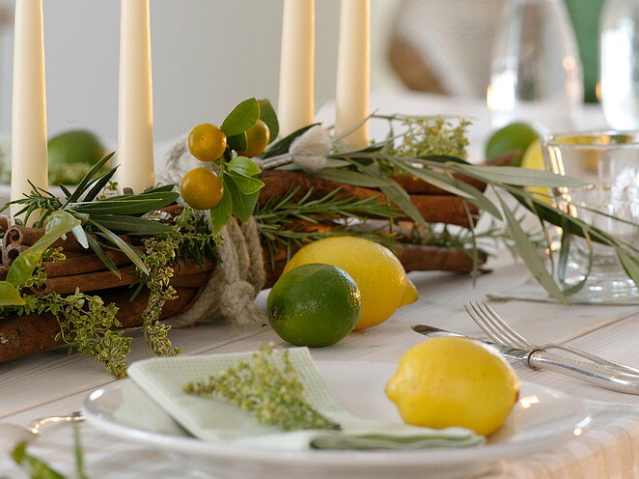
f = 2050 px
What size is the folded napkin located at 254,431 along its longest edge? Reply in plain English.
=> 0.6 feet end to end.
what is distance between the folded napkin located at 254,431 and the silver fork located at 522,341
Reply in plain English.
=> ~0.9 feet
